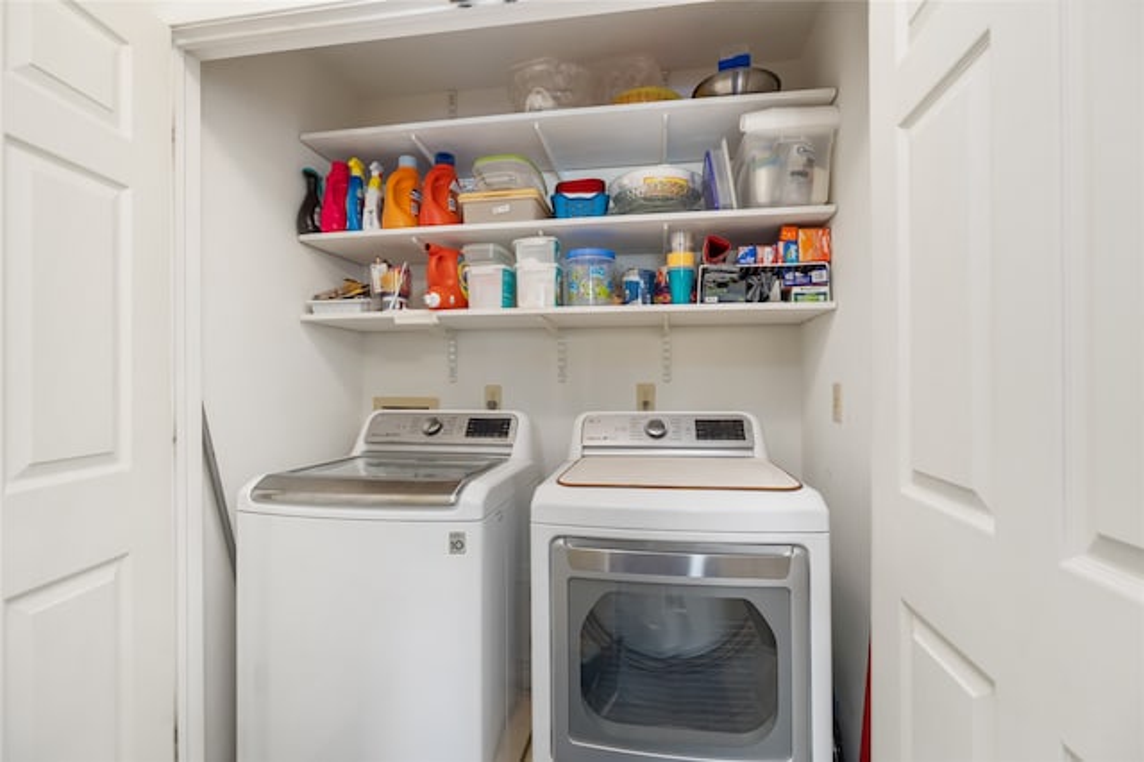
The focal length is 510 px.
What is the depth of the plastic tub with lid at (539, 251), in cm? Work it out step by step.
Opposite edges: (513, 250), (560, 249)
Real span ~ 16.2 cm
Span in pixels = sqrt((560 - 513)**2 + (250 - 249)**2) = 47 px
Depth = focal length * real span / span in pixels = 510 * 16.2 / 47 = 175.8 cm
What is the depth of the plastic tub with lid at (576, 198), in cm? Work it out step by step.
Opposite edges: (550, 198), (609, 198)
Real span ~ 20.5 cm
Span in pixels = 609 - 550 = 59 px
Depth = focal length * real span / span in pixels = 510 * 20.5 / 59 = 177.2 cm
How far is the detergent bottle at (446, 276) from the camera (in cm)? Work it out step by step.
Opposite edges: (445, 246), (445, 309)
Real span ~ 23.3 cm
Span in pixels = 309 - 246 = 63 px
Depth = focal length * real span / span in pixels = 510 * 23.3 / 63 = 188.6 cm
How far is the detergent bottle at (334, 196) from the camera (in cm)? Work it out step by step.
Opposite edges: (336, 160), (332, 232)
Real span ~ 27.2 cm
Span in pixels = sqrt((336 - 332)**2 + (232 - 160)**2) = 72 px
Depth = focal length * real span / span in pixels = 510 * 27.2 / 72 = 192.7 cm
